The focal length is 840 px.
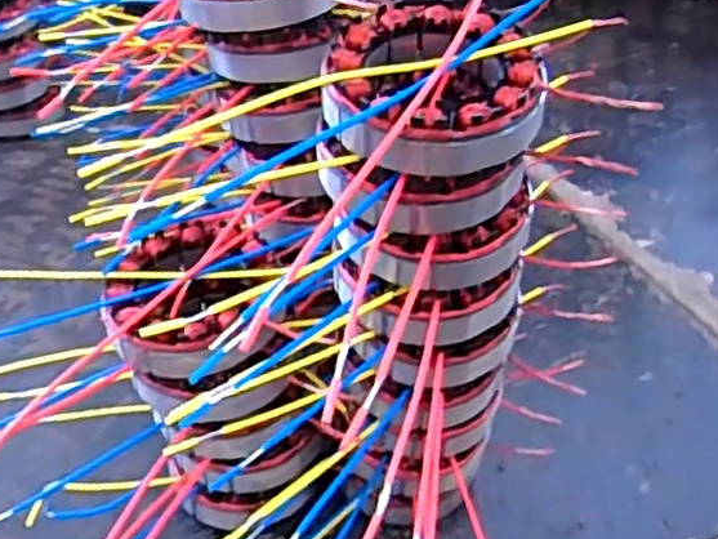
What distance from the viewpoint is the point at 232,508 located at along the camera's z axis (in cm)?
48.1

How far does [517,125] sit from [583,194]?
0.448 metres

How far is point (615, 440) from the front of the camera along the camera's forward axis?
1.829ft

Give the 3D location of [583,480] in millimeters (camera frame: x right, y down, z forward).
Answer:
(138, 126, 535)

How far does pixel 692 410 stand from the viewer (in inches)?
22.73

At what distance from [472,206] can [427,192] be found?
0.074 ft

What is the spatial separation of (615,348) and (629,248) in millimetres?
110

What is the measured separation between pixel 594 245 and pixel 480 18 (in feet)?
1.262

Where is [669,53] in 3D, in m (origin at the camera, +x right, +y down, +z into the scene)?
(0.372, -0.259, 0.965)

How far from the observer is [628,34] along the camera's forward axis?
0.994m

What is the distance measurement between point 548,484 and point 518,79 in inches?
11.76

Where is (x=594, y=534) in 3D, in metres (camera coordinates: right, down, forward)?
(0.138, 0.150, 0.512)

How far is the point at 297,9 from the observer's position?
1.309 feet

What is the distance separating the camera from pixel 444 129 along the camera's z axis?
0.297 m

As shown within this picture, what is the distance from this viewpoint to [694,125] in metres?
0.824

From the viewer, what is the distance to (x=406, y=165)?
1.026 feet

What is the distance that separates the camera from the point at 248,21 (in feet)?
1.308
